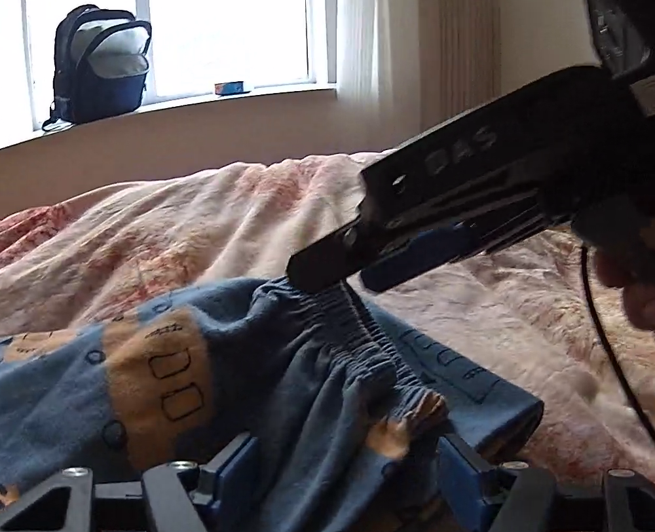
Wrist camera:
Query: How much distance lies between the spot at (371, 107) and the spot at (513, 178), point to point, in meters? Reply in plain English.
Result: Straight-line distance, the spot at (371, 107) to the spot at (513, 178): 1.60 m.
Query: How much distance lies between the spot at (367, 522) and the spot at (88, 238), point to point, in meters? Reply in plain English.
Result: Straight-line distance, the spot at (367, 522) to the spot at (88, 238): 0.31 m.
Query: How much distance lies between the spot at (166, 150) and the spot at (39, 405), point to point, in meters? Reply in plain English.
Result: Straight-line distance, the spot at (166, 150) to the spot at (39, 405): 1.51 m.
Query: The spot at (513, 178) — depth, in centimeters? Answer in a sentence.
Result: Seen from the camera, the spot at (513, 178) lies at a depth of 13 cm.
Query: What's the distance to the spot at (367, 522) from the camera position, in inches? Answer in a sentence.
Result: The spot at (367, 522) appears at a camera distance of 5 in.
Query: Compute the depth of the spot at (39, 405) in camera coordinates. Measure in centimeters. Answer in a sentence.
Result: The camera is separated from the spot at (39, 405) by 15 cm.
